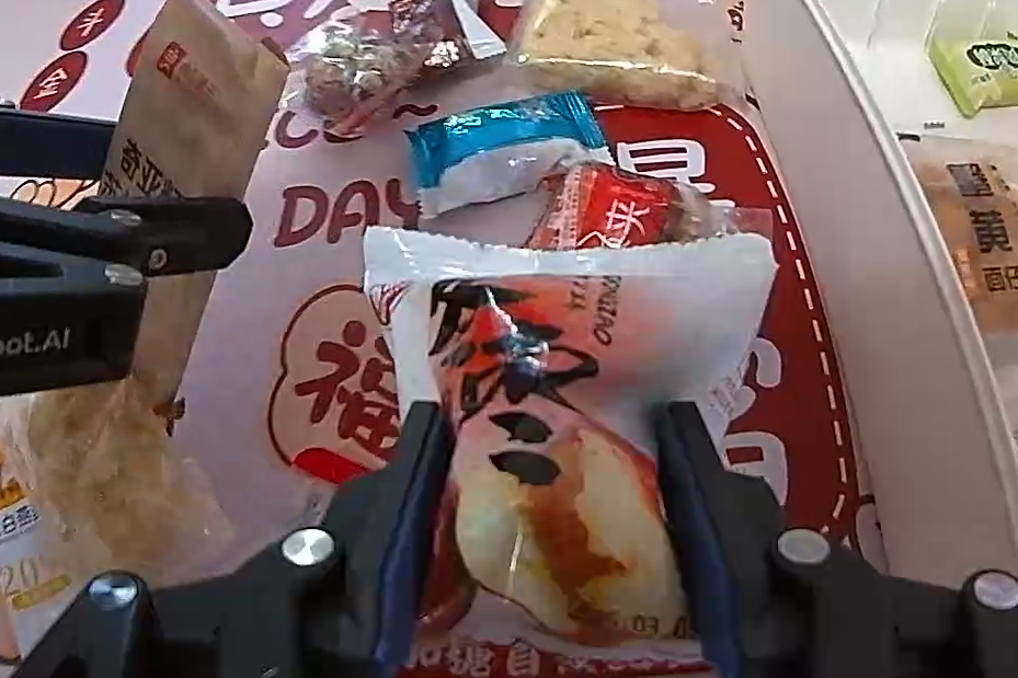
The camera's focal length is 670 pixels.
(1) Suppose this picture is shown in a mirrored, selfie-style preview. Does the blue packet at [498, 150] appear on the left or right side of the green sachet at [991, 71]?
(a) left
(b) right
Solution: (b)
(2) To switch this shot from landscape to portrait, suppose you rotate it a quarter turn to the right, clockwise. Would the green sachet at [991, 71] then sit below or above the blue packet at [498, 150]?
(a) below
(b) above
Solution: (a)
